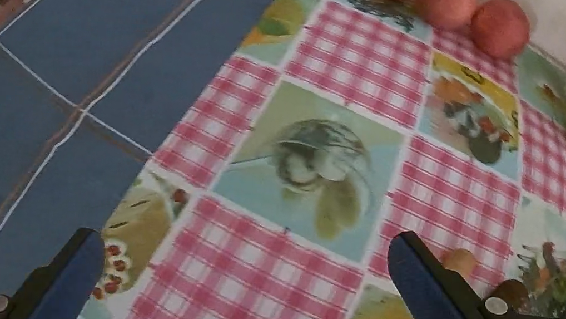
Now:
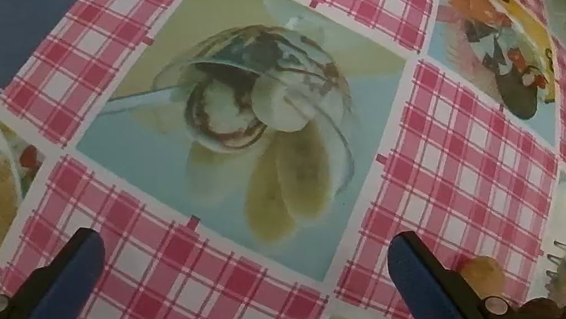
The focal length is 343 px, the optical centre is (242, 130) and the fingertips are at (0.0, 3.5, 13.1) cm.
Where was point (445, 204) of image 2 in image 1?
[432, 220]
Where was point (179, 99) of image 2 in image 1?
[273, 163]
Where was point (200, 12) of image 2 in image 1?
[280, 110]
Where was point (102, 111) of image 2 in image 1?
[227, 169]
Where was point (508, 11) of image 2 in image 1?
[480, 90]
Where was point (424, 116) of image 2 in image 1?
[416, 168]
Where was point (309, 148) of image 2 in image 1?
[347, 189]
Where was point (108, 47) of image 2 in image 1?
[225, 131]
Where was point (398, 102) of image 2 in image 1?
[399, 161]
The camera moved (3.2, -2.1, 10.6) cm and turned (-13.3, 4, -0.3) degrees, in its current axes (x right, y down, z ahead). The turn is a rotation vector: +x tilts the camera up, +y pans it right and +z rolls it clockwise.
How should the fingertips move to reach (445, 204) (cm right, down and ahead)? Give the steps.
Match in image 1: (432, 220)
Lens distortion: too large to triangulate
Depth by eye ≈ 13.8 cm
Right of the camera ≈ 9.5 cm
Down from the camera ≈ 3.5 cm
Offset = (right, down, depth) − fingertips = (9.5, 3.5, 13.8) − (0.0, 3.5, 13.1) = (9.5, 0.0, 0.7) cm
Between the fingers? no
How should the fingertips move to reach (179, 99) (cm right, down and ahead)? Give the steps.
Match in image 1: (273, 163)
Lens distortion: small
Without the rotation = (273, 163) rotated by (13.3, -4, 0.3) degrees = (249, 83)
Disparity in x = 249 − 179 = 70 px
Pixels from centre = 249 − 242 = 7 px
Depth = (focal length × move right − pixels from centre × move ahead) ÷ disparity = (343 × 3.2 − 7 × 10.6) ÷ 70 = (1097.6 − 74.2) ÷ 70 = 1023.4 ÷ 70 = 14.6 cm
Right of the camera = (x − centre x) × depth ÷ focal length = (179 − 242) × 14.6 ÷ 343 = -2.7 cm
Down from the camera = (y − centre y) × depth ÷ focal length = (99 − 130) × 14.6 ÷ 343 = -1.3 cm
Offset = (right, down, depth) − fingertips = (-2.7, -1.3, 14.6) − (0.0, 3.5, 13.1) = (-2.7, -4.8, 1.5) cm
Between the fingers? no
